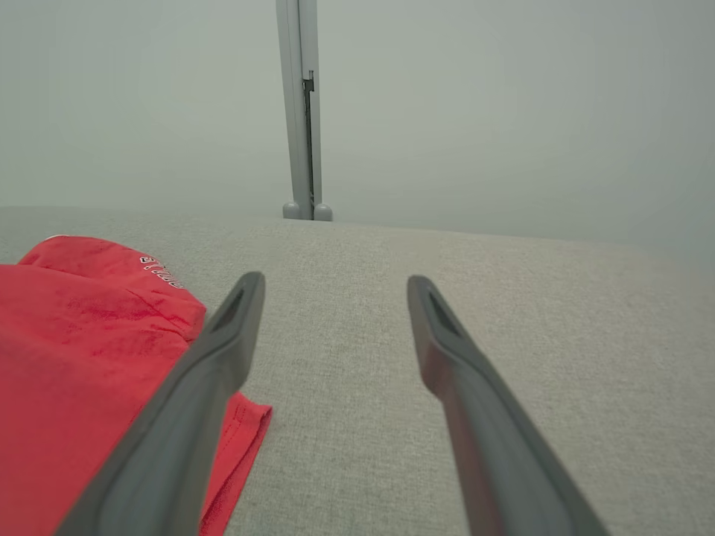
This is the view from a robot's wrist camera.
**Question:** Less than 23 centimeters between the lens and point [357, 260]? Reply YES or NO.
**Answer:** NO

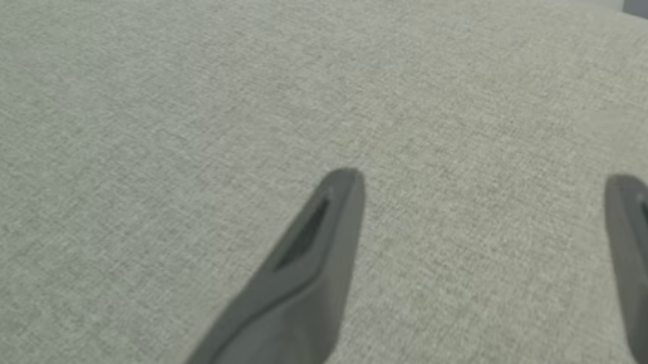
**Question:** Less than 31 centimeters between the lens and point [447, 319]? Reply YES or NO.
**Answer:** YES

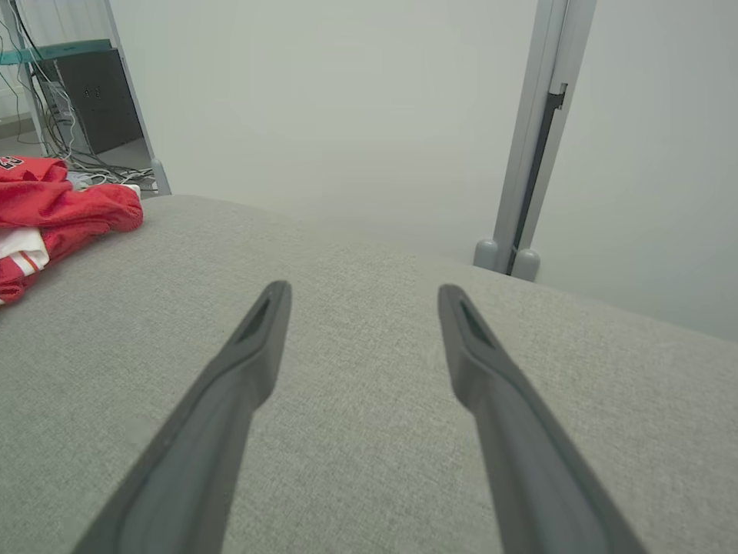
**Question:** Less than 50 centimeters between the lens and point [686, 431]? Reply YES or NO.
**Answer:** YES

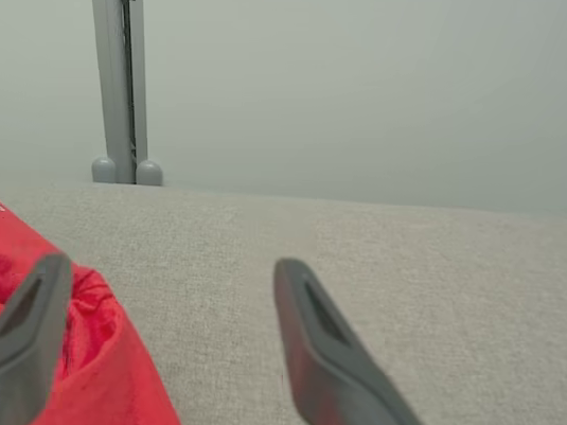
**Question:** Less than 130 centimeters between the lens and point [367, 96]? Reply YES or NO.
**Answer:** YES

